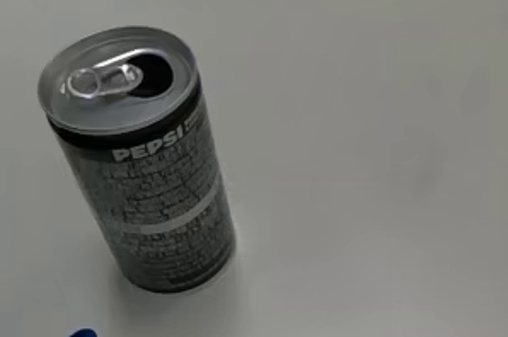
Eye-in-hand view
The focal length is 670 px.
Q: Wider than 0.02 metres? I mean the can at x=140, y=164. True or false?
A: true
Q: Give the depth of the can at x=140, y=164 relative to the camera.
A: 21.9 centimetres
